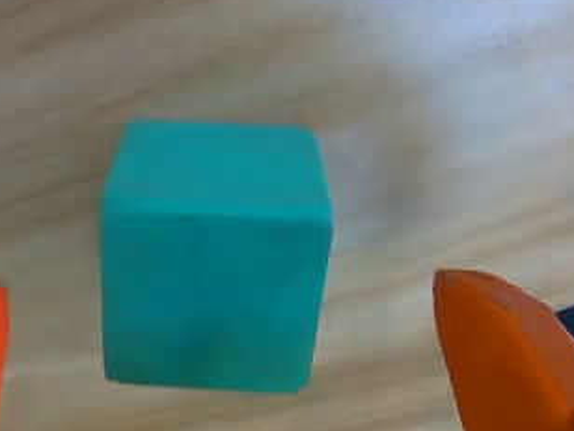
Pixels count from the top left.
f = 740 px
More than 0.1 m between the camera and the surface at (349, 258)? Return a boolean.
Answer: True
How far off is the green cube near (215, 256) from whoever took this picture?
Answer: Roughly 0.128 m
Where along the depth axis is the surface at (217, 398), counting from the camera?
Answer: Roughly 0.195 m
Of the surface at (189, 295) and the surface at (97, 163), which has the smaller depth?
Answer: The surface at (189, 295)
how far apart the surface at (349, 258) and the green cube near (215, 256)
Answer: Roughly 0.056 m
Please report how much more distance separates the camera from the surface at (418, 426) than from the surface at (47, 243).
Answer: Roughly 0.032 m
